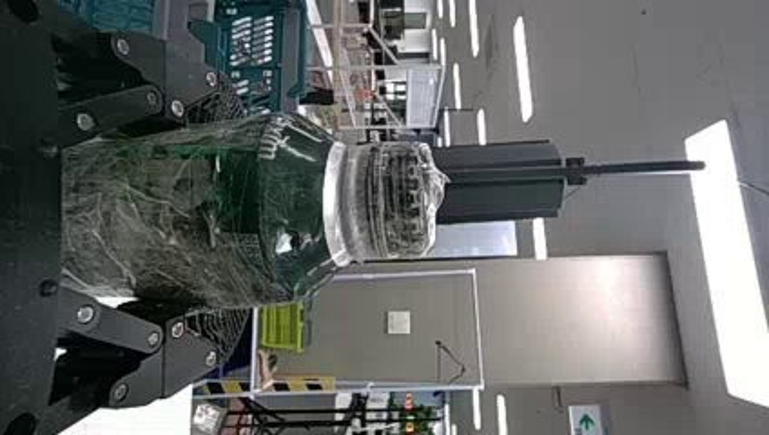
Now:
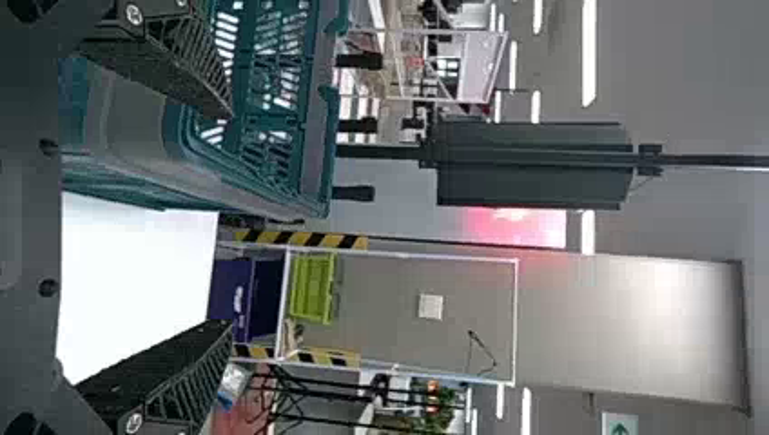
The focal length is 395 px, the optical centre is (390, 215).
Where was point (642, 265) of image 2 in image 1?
[585, 264]
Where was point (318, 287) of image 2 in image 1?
[289, 316]
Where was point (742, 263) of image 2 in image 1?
[667, 253]
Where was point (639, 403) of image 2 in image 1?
[598, 391]
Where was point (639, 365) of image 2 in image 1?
[592, 355]
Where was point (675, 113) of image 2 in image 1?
[600, 125]
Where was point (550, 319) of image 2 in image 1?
[510, 322]
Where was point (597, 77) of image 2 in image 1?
[532, 95]
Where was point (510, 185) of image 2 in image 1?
[460, 203]
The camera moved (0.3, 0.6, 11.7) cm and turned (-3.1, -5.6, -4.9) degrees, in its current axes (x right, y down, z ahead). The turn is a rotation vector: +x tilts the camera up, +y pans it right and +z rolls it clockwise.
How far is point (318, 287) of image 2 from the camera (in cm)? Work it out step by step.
Match in image 1: (289, 316)
Lens distortion: small
Without the rotation = (289, 316) rotated by (3.1, 5.6, 4.9) degrees = (323, 285)
Shift in x = 323 - 318 = 5 px, too small to triangulate
Depth by eye: about 194.7 cm
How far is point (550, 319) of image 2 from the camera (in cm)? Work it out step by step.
Match in image 1: (510, 322)
Lens distortion: small
Without the rotation = (510, 322) rotated by (3.1, 5.6, 4.9) degrees = (542, 314)
Shift in x = 542 - 550 = -8 px, too small to triangulate
Depth by eye: about 201.3 cm
